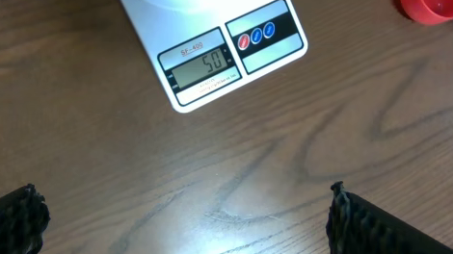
> How much approach distance remains between the fingertips and the display, in cm? Digits only.
21.5
> so is the scale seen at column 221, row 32 left of the tool tip or what
(Y/N)
N
> What's the z-distance of the scale from the camera, in cm? Digits only.
30.3
